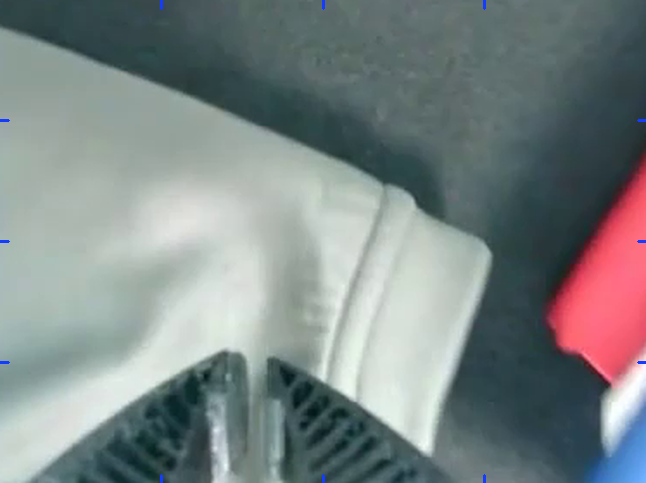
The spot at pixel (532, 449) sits 19.9 cm from the camera.
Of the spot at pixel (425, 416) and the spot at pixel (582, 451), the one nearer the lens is the spot at pixel (425, 416).
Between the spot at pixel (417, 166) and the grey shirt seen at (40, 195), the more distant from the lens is the spot at pixel (417, 166).
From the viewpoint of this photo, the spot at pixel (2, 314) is 15.0 cm away.
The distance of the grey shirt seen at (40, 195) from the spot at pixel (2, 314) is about 2.4 cm.
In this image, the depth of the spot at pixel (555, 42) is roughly 18.0 cm.
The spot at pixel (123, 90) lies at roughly 15.5 cm from the camera.
